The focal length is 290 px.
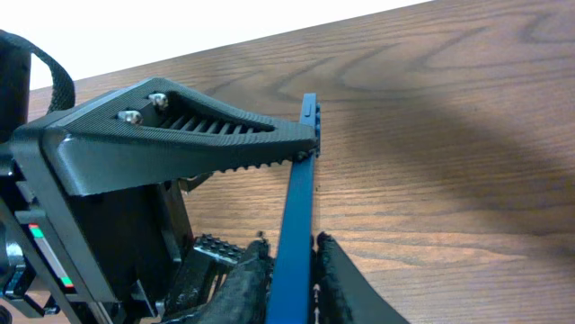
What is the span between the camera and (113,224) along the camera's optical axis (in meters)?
0.11

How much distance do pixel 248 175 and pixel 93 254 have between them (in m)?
0.29

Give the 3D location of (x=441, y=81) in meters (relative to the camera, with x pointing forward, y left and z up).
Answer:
(0.371, -0.201, 0.102)

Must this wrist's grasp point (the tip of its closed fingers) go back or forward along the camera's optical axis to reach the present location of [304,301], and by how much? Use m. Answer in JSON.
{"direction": "back", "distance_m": 0.032}

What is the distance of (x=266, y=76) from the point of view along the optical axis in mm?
432

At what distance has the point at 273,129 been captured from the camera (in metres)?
0.11

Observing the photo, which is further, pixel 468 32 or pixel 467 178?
pixel 468 32

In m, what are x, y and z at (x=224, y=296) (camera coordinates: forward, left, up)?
(0.065, 0.014, -0.030)

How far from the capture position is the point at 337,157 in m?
0.37

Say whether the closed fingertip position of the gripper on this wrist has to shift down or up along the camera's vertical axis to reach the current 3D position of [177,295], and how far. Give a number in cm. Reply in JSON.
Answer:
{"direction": "down", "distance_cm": 3.3}

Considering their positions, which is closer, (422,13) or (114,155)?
(114,155)

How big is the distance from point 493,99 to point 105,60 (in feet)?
1.87

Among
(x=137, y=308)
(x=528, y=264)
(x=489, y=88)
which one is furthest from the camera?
(x=489, y=88)

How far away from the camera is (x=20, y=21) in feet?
1.28

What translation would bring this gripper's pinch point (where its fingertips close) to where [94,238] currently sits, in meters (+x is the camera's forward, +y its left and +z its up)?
(0.002, 0.064, 0.009)

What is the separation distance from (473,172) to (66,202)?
367 millimetres

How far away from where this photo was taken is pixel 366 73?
1.307ft

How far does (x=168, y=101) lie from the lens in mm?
117

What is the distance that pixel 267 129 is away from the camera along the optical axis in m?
0.11

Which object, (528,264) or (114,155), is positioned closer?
(114,155)

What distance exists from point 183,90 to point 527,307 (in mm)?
357

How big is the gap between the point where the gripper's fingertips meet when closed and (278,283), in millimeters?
29

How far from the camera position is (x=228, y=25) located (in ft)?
1.41

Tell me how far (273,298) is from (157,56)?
505 millimetres

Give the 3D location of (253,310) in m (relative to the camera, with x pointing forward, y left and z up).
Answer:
(0.064, 0.007, -0.033)

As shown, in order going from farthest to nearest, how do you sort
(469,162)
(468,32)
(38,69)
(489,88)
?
(38,69) → (468,32) → (489,88) → (469,162)

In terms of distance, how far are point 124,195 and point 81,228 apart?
2.6 cm
